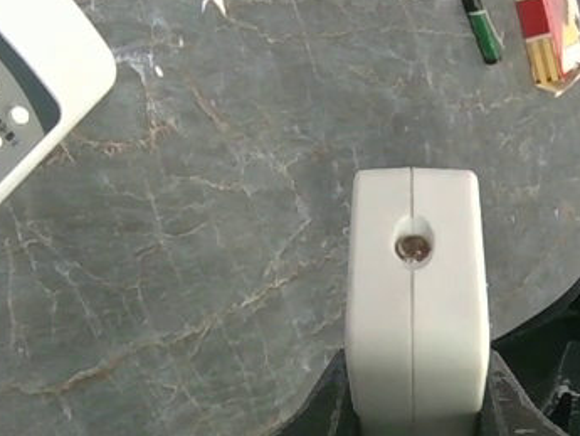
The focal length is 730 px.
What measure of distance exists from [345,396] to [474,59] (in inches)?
13.95

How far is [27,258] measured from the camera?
219 millimetres

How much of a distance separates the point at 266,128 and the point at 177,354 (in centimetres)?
9.6

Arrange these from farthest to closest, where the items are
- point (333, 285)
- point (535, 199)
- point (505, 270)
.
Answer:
point (535, 199)
point (505, 270)
point (333, 285)

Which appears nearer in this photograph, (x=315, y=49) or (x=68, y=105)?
(x=68, y=105)

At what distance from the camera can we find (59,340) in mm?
222

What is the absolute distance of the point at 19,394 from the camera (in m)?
0.212

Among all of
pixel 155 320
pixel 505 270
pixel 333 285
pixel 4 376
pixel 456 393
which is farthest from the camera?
pixel 505 270

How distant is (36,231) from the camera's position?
221mm

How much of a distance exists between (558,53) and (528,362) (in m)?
0.271

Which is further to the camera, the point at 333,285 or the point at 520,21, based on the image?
the point at 520,21

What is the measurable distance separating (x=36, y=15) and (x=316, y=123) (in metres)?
0.130

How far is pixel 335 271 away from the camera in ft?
1.027

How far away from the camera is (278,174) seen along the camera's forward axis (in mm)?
295

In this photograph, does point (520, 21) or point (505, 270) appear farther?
point (520, 21)

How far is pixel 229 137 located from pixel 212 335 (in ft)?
0.239

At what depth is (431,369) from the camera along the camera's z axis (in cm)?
10.2

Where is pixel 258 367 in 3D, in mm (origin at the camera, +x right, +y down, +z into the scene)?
(-11, 56, 274)

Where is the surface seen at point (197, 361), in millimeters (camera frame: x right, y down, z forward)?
(-30, 49, 255)

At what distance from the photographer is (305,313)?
297 millimetres

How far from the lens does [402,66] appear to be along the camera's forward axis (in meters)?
0.370

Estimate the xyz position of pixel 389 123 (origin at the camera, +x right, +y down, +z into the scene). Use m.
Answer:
(0.049, -0.046, 0.356)

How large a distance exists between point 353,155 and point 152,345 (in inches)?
5.26
